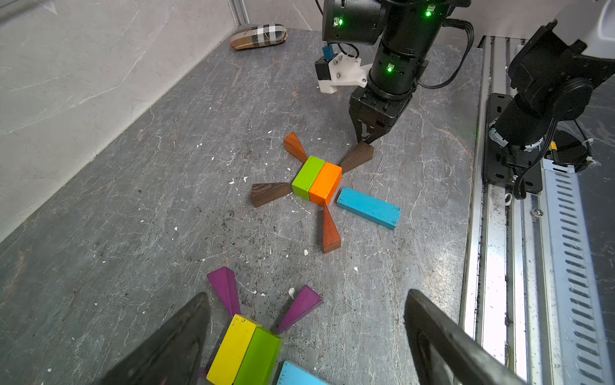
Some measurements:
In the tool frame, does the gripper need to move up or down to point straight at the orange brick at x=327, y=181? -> Down.
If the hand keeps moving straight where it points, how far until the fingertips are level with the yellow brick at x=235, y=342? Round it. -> 7 cm.
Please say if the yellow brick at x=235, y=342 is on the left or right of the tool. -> Left.
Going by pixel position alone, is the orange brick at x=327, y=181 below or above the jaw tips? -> Above.
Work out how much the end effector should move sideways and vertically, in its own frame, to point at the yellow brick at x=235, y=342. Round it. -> 8 cm to the left, 16 cm down.
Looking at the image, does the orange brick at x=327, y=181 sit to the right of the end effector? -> Yes.
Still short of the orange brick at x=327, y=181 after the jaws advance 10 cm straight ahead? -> Yes.
